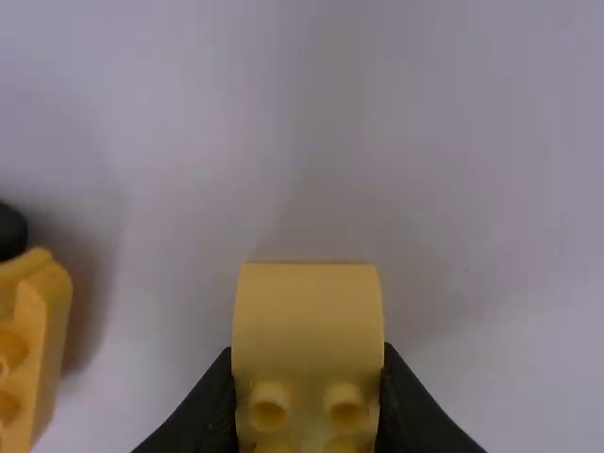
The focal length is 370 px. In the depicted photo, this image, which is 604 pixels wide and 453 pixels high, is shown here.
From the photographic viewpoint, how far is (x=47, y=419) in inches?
3.64

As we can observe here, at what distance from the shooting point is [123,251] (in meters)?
0.087

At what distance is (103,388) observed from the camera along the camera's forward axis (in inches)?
4.00

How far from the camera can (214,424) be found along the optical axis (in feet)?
0.214

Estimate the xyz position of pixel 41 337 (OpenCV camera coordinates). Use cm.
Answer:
(-5.6, 2.3, 7.8)

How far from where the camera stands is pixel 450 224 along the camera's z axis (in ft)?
0.286

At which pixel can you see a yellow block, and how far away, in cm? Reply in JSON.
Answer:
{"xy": [310, 315], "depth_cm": 7.7}

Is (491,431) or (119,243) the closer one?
(119,243)

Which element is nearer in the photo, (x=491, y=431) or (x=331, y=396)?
(x=331, y=396)

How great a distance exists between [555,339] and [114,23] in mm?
130

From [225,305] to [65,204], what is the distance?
4.3 centimetres

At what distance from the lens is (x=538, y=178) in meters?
0.084

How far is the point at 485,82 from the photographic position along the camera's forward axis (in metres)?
0.076

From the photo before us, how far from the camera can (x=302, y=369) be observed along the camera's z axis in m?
0.075

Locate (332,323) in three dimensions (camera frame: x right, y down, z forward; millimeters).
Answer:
(6, 19, 76)

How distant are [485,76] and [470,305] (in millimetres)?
55

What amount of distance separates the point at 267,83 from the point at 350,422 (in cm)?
7.1
